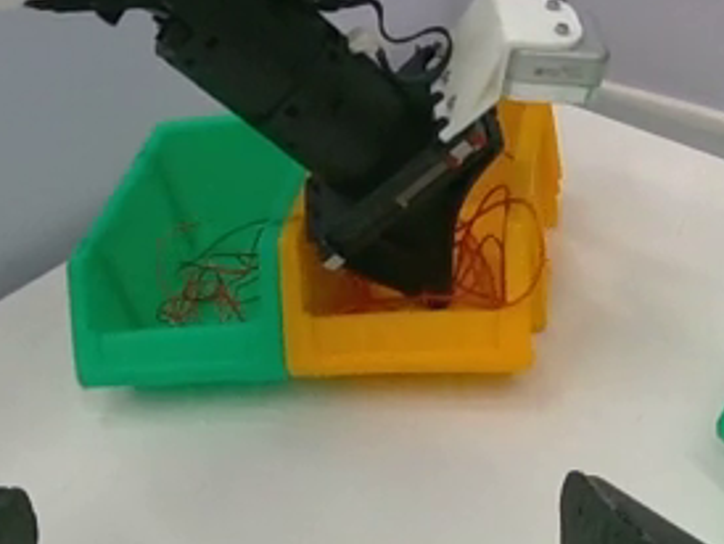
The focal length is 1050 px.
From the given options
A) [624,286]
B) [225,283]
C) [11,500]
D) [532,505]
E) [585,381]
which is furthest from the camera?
[225,283]

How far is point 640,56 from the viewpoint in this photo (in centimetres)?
70.3

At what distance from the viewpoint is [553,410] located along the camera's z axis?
486mm

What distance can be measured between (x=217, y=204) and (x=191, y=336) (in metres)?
0.152

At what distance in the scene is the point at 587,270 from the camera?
56.2cm

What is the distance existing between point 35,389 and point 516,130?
1.013 feet

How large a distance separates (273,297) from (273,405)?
0.060 m

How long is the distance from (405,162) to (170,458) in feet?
0.628

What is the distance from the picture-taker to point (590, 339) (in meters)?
0.519

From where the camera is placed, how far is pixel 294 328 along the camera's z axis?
501 mm

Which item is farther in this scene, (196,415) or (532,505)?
(196,415)

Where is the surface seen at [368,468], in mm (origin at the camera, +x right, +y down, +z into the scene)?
(3, 92, 484)

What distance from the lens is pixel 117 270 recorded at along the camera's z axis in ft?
1.866

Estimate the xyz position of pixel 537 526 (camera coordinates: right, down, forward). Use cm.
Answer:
(7.4, 10.7, 43.3)

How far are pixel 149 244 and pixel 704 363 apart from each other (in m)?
0.314

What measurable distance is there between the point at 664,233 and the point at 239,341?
0.236 m

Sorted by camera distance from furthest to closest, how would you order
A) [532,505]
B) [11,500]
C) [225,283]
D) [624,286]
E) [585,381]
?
[225,283], [624,286], [585,381], [532,505], [11,500]

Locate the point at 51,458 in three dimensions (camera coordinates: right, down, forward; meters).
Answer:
(-0.166, 0.099, 0.545)

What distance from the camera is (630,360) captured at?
50.0cm

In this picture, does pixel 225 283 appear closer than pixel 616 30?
Yes

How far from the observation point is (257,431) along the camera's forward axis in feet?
1.715

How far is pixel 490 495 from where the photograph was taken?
45.2 cm

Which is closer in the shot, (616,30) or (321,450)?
(321,450)
